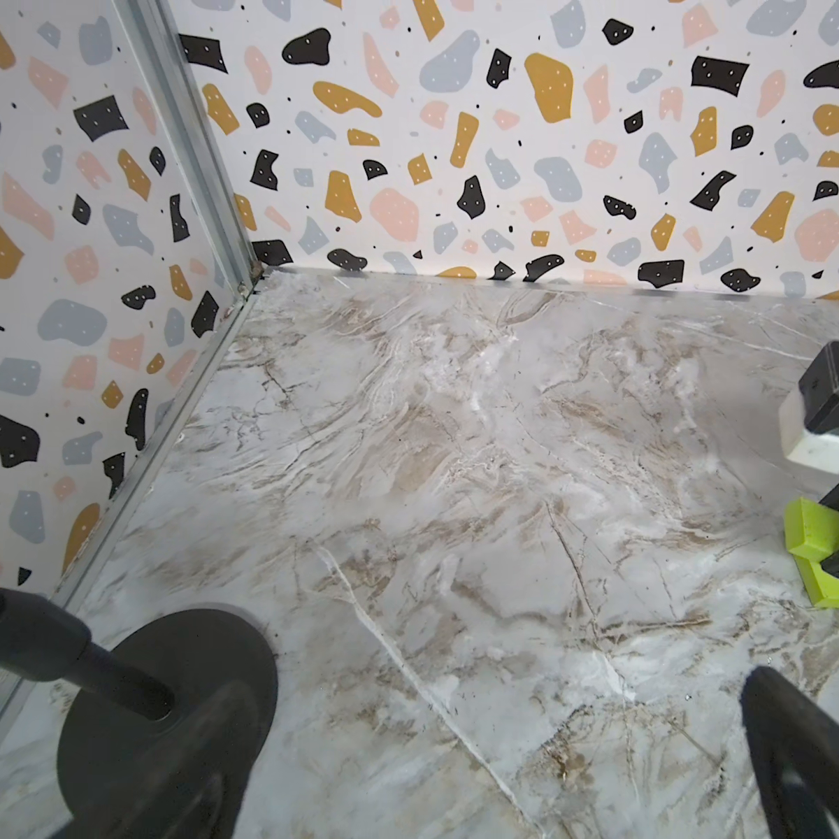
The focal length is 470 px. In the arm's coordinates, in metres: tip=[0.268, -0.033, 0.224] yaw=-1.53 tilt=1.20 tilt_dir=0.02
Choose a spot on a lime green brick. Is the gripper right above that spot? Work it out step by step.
Lime green brick: at (819, 531)
Where the gripper would land: (466, 817)
Error right in the image ~ 0.198 m
Error up in the image ~ 0.114 m
Image right, in the arm's axes = (cos(yaw), sin(yaw)) = (cos(-1.53), sin(-1.53)) = (0.041, -0.999)
Image up, in the arm's axes = (-sin(yaw), cos(yaw)) = (0.999, 0.041)
Move = error right * image right + error up * image up = 0.198 * (0.041, -0.999) + 0.114 * (0.999, 0.041) = (0.122, -0.193) m
New position = tip + move = (0.268, -0.033) + (0.122, -0.193) = (0.390, -0.226) m
Length of the move = sqrt(0.122**2 + (-0.193)**2) = 0.228 m
Lined up (within 0.02 m)? 0.228 >= 0.02, so no
